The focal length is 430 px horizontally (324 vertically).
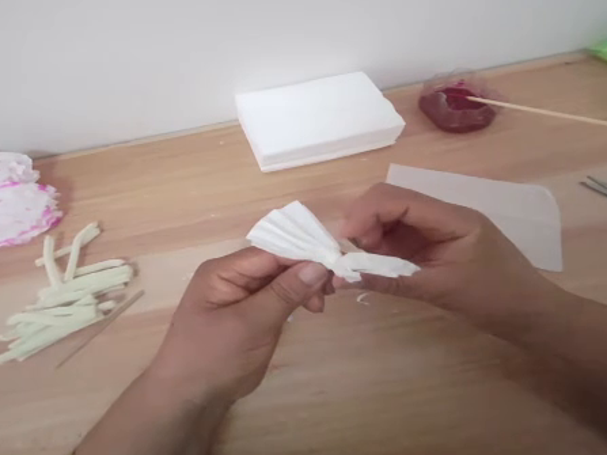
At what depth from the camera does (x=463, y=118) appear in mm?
415

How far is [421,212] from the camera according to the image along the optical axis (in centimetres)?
25.3

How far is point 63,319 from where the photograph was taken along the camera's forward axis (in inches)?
13.80

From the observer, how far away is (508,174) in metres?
0.418

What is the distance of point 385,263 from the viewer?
8.79 inches

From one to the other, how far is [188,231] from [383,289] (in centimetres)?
19.9

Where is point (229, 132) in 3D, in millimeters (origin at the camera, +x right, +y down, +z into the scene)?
(-75, -128, 435)

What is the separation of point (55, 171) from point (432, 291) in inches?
14.85

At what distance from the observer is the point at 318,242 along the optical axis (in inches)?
10.20

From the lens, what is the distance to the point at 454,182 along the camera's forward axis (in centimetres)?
41.4

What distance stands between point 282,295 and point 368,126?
21.7 cm

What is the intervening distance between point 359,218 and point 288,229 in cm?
3.9

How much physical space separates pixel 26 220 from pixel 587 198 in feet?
1.558

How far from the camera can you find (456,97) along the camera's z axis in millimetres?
443

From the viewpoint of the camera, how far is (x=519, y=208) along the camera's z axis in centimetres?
40.4

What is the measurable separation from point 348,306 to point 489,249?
14.0cm

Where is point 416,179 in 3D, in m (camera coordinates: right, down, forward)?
(0.100, -0.059, 0.414)

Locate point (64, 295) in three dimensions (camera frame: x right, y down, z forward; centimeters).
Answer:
(-19.4, 7.4, 35.8)

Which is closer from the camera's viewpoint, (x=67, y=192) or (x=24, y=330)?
(x=24, y=330)
